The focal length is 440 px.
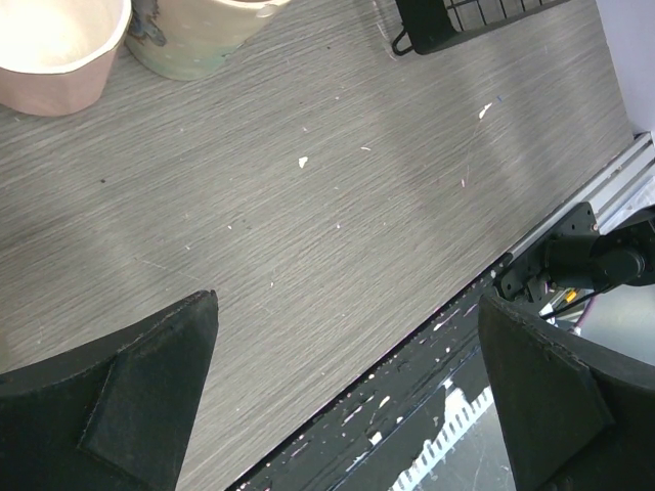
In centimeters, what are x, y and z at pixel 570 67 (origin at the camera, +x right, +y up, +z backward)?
(31.5, 23.1, -55.1)

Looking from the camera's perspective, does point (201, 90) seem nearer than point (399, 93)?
Yes

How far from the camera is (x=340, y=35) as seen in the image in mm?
389

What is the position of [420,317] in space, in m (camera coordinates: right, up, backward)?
(0.092, -0.071, -0.431)

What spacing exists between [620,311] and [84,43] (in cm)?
68.3

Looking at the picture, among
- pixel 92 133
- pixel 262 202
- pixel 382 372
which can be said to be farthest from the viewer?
pixel 382 372

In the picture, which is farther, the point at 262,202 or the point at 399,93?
the point at 399,93

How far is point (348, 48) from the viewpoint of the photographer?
393mm

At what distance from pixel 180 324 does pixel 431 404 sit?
371mm

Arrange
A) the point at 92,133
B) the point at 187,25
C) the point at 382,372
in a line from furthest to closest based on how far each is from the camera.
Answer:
the point at 382,372, the point at 92,133, the point at 187,25

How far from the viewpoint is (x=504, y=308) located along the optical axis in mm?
122

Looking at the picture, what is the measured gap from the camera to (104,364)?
0.285ft

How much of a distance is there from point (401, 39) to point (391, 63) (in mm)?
28

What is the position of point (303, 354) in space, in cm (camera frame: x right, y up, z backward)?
(-1.9, -9.1, -37.1)

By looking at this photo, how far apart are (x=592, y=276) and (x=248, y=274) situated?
1.182 ft

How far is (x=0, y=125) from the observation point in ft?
0.910

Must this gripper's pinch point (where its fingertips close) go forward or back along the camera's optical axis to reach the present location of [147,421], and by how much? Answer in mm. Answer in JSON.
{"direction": "back", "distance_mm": 48}

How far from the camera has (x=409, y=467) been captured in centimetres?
42.1

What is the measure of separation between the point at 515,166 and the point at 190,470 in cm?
44.3

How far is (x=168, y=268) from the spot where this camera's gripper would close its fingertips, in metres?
0.210

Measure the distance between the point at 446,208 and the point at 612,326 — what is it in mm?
345

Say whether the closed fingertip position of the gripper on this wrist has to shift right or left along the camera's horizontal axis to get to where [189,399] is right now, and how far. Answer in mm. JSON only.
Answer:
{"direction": "left", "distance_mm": 45}

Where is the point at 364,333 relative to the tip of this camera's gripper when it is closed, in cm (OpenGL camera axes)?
(2.8, -6.2, -25.2)

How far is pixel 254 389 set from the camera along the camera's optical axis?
1.153ft

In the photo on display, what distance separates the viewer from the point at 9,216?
27.9cm

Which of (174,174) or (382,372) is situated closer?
(174,174)

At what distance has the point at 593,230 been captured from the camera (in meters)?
0.554
